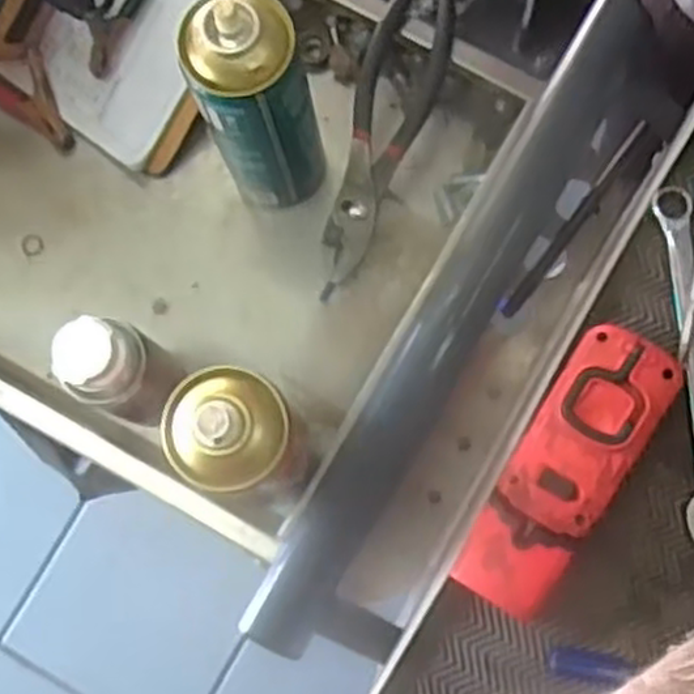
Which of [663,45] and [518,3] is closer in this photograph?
[663,45]

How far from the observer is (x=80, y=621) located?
4.390 ft

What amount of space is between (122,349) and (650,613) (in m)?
0.32

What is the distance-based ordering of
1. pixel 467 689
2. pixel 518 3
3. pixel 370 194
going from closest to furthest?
pixel 467 689 → pixel 370 194 → pixel 518 3

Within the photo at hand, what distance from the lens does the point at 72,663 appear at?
133.3 cm

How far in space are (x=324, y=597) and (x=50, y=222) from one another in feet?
1.06

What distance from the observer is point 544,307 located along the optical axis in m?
0.64

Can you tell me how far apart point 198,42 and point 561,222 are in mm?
269

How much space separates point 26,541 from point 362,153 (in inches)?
39.74

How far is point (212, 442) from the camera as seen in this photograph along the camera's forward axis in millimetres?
445

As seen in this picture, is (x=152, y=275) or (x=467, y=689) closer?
(x=467, y=689)

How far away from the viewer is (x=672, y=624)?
0.50 meters

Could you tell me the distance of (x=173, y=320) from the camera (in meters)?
0.65

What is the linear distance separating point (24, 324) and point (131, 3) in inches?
8.78

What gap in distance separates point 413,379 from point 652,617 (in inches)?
7.41

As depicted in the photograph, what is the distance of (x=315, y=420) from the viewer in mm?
613

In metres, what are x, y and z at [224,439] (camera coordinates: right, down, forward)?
(-0.058, 0.044, 0.447)

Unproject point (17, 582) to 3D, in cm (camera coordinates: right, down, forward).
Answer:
(-47.8, 34.3, 138.2)

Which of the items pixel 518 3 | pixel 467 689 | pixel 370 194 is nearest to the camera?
pixel 467 689

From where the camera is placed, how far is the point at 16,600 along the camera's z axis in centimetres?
137.6

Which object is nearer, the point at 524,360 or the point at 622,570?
the point at 622,570

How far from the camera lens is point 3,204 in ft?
2.20

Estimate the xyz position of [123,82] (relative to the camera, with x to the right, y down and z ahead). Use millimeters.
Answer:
(-150, -177, 662)
